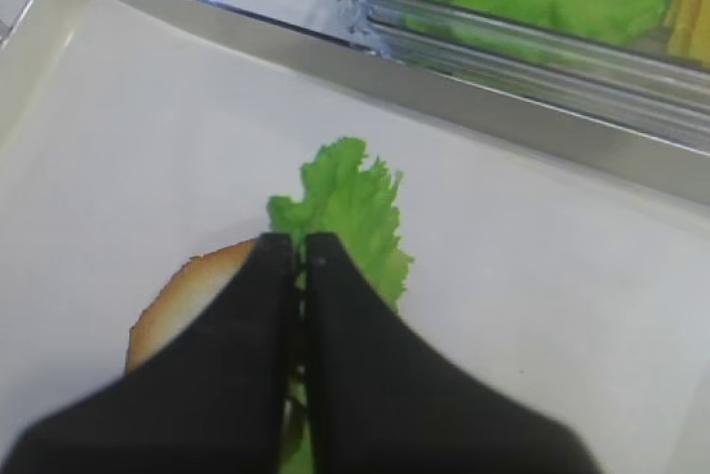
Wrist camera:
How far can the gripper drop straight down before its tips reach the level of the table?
Around 12.6 cm.

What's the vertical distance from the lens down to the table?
Around 24.5 cm.

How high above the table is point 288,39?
Around 1.9 cm.

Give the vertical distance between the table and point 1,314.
Around 0.0 cm.

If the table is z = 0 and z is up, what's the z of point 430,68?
Around 2.5 cm.

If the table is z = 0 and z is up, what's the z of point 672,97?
Around 3.9 cm.

